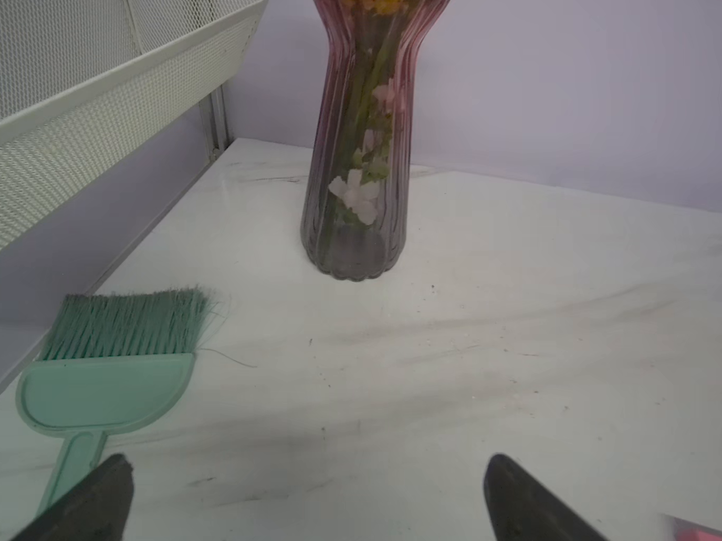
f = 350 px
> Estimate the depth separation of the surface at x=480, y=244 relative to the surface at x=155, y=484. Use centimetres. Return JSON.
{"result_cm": 19.9}
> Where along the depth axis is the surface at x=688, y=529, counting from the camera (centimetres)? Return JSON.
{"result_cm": 22.9}
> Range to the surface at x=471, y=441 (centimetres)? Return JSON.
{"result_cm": 24.8}
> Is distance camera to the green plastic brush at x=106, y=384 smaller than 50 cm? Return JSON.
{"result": true}
